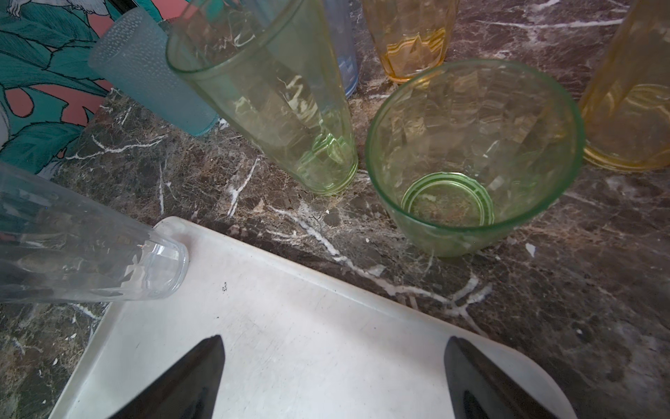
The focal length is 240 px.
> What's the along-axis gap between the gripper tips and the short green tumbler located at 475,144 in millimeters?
91 millimeters
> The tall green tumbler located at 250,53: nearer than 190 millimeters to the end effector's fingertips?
yes
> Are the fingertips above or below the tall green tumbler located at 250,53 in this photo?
below
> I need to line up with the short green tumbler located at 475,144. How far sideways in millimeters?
right 91 millimeters
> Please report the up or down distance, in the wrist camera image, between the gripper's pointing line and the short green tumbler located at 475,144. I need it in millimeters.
up 59 millimeters
